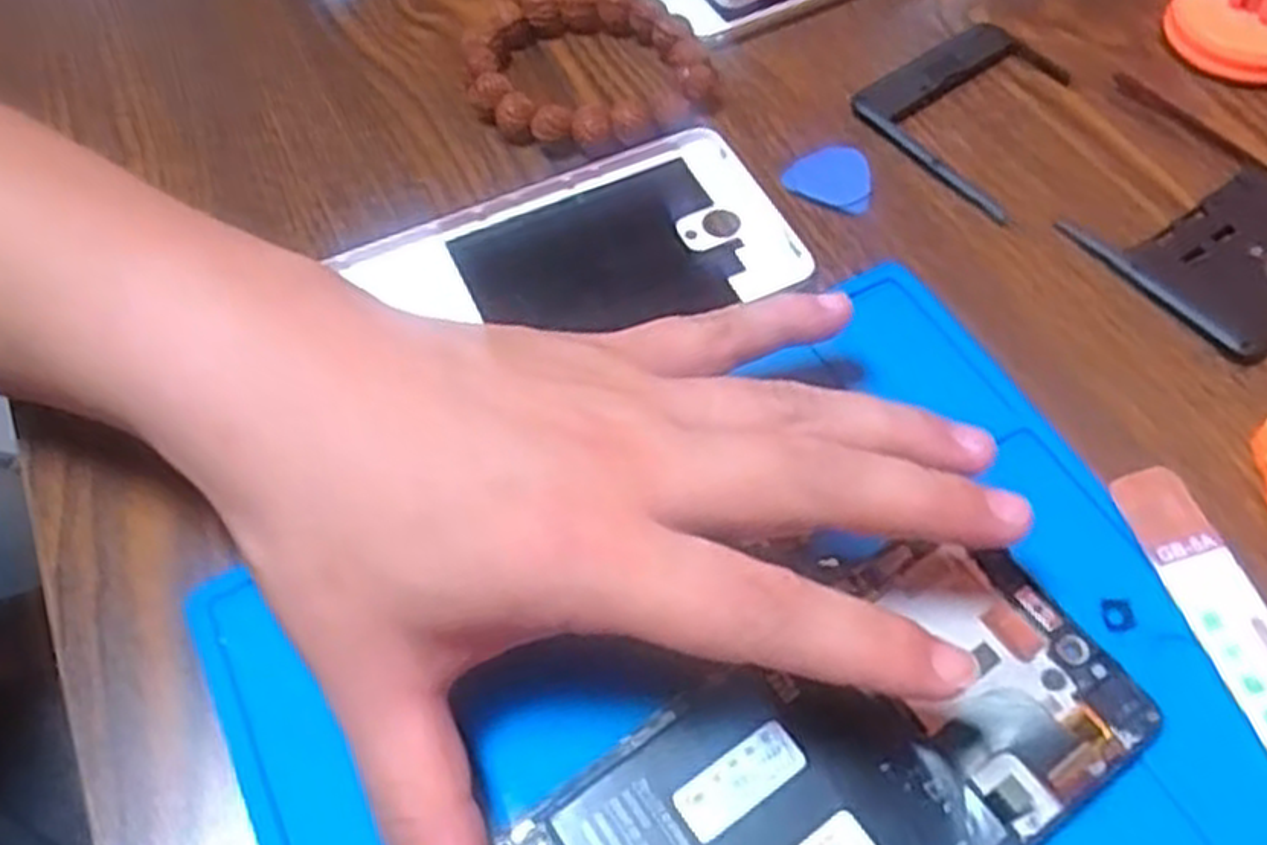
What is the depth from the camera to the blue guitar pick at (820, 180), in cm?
37.3
